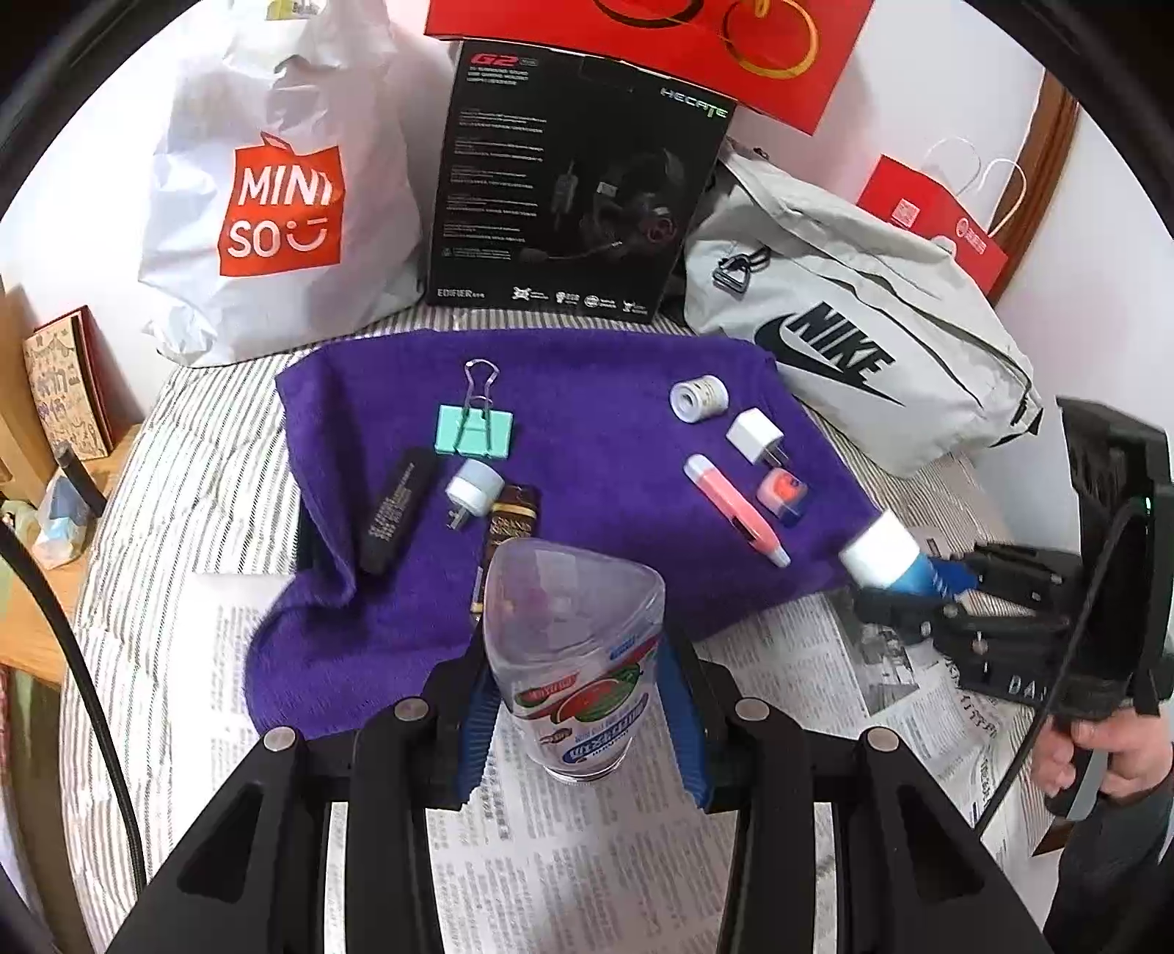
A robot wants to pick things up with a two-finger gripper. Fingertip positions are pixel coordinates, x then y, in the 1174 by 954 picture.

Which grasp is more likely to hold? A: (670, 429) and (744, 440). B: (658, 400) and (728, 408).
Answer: B

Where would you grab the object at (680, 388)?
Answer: [[674, 423], [733, 410]]

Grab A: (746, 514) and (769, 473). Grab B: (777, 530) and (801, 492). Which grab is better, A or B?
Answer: B

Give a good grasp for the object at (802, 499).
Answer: [[745, 478], [812, 525]]

